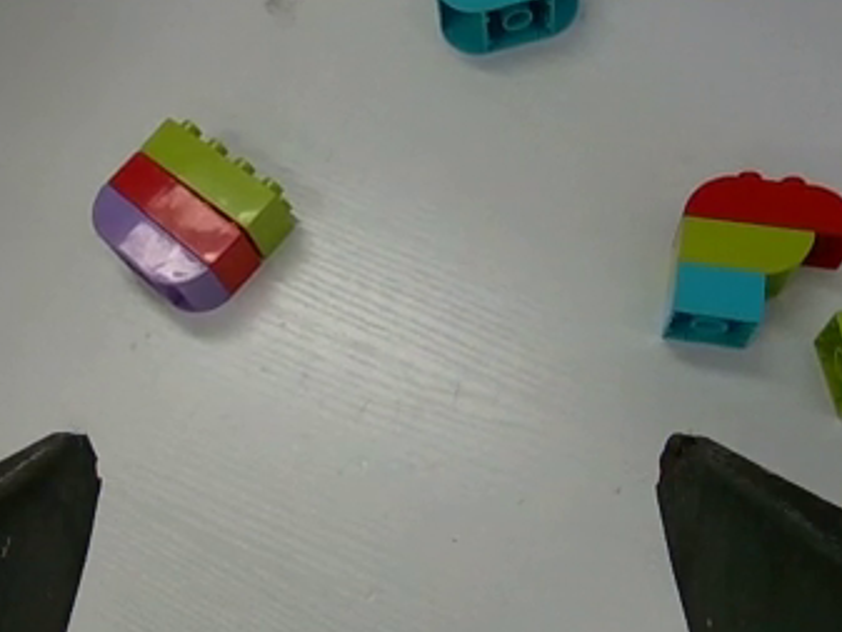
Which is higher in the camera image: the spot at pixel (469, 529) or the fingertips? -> the fingertips
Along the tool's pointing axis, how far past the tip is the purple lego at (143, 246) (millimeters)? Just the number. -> 198
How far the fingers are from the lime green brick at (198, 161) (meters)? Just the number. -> 0.278
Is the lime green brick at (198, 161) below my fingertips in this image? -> no
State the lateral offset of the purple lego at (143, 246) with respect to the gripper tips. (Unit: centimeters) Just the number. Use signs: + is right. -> -9.3
